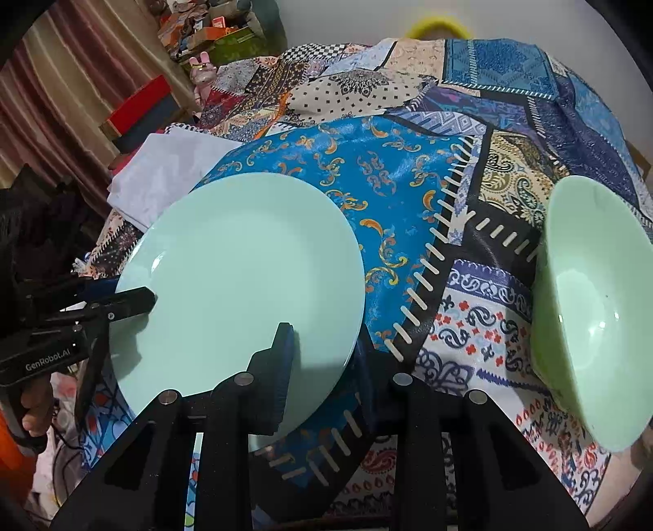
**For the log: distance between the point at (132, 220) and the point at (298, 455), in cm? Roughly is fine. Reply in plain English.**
Measured point to point, the point at (132, 220) and the point at (298, 455) are 63 centimetres apart.

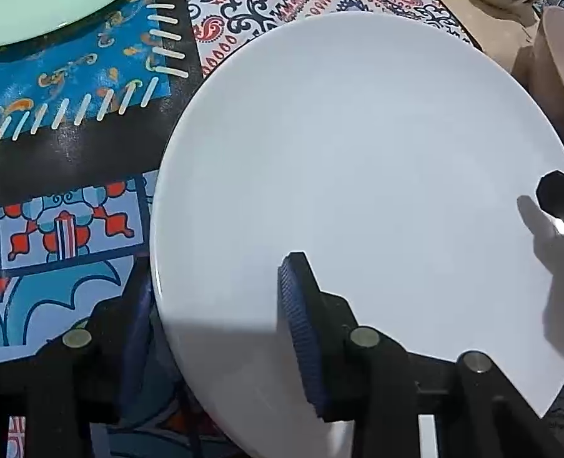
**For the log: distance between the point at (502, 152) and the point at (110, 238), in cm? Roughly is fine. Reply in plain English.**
Measured point to point, the point at (502, 152) and the point at (110, 238) are 18 centimetres apart.

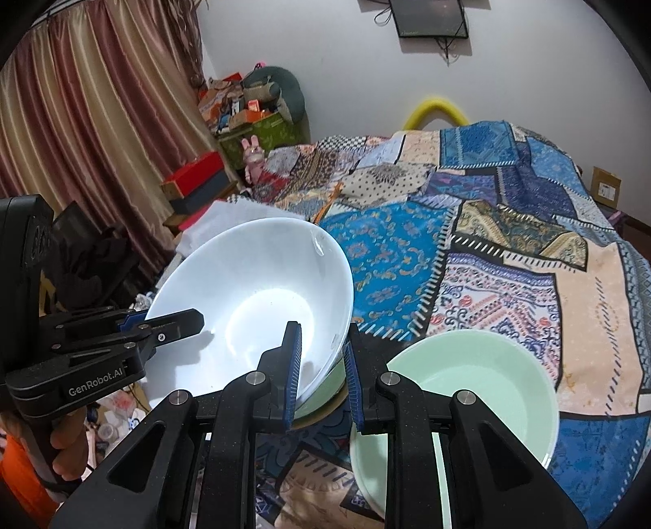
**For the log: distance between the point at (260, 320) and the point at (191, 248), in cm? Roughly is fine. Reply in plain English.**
Measured point to point, the point at (260, 320) and the point at (191, 248) are 69 centimetres apart.

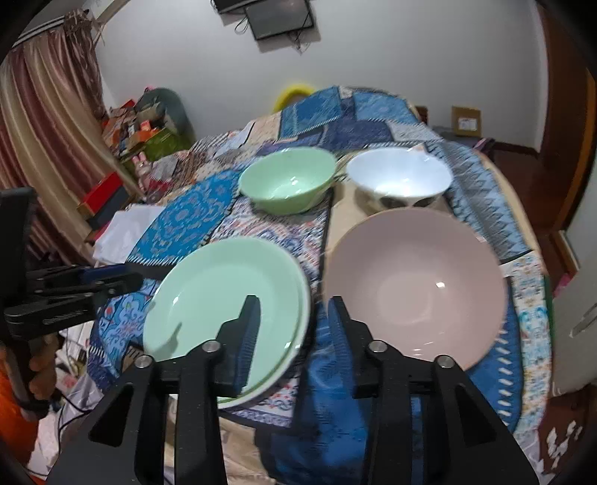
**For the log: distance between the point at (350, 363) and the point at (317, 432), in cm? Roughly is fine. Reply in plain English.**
Measured point to point, the point at (350, 363) and the point at (317, 432) are 12 centimetres apart.

